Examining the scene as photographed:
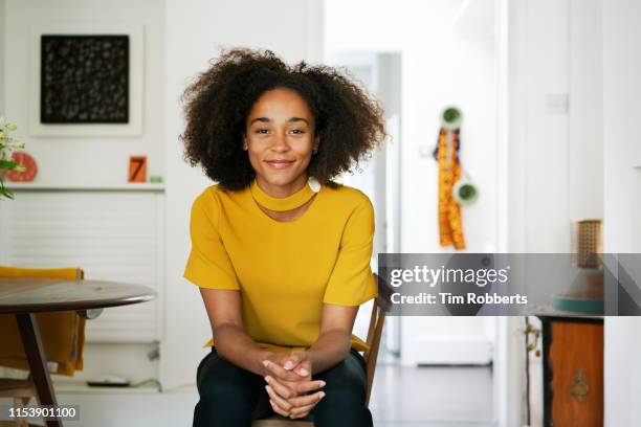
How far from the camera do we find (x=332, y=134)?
182 centimetres

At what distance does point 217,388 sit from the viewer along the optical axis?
1522 millimetres

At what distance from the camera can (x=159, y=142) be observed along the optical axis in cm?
407

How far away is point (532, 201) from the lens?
3285 millimetres

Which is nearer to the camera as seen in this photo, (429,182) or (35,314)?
(35,314)

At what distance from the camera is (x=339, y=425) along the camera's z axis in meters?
1.50

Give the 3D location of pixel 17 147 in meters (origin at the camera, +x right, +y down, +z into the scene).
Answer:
(-0.96, -0.21, 2.34)

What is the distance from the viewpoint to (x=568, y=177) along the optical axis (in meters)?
3.28

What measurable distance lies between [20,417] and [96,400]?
1.15m

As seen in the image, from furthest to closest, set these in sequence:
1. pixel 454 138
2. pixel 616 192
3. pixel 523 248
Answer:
1. pixel 454 138
2. pixel 523 248
3. pixel 616 192

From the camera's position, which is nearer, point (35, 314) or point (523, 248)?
point (35, 314)

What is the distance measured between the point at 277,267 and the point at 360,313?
7.53m

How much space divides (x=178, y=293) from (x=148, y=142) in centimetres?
91

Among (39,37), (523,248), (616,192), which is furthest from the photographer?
(39,37)

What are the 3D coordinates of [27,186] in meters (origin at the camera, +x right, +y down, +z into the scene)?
(-1.52, -0.14, 3.85)

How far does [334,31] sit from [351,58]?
342 centimetres

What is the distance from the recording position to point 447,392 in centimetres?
411

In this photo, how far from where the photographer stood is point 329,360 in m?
1.59

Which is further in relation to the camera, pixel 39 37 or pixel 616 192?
pixel 39 37

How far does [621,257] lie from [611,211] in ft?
0.52

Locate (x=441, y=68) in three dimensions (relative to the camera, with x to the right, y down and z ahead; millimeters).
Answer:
(849, -1018, 5211)

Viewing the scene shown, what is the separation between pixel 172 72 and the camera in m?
3.67

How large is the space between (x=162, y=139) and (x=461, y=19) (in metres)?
2.19
